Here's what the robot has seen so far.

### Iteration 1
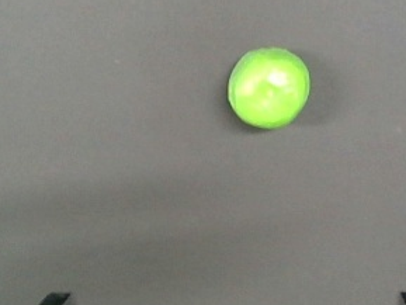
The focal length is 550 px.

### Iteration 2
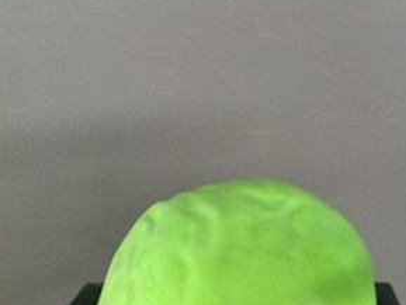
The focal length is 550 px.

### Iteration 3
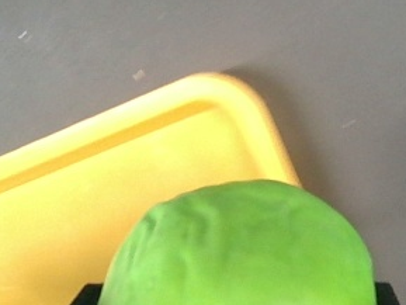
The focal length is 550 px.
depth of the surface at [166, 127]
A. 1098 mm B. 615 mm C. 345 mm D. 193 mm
C
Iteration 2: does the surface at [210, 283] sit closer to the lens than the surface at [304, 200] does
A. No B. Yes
B
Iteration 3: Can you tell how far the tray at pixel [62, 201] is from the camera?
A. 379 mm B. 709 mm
A
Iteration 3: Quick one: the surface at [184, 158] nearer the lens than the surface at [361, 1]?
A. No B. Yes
A
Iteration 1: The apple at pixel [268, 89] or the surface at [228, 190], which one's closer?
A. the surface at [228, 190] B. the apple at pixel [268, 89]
B
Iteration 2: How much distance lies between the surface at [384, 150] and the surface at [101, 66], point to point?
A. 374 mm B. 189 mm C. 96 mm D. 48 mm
B
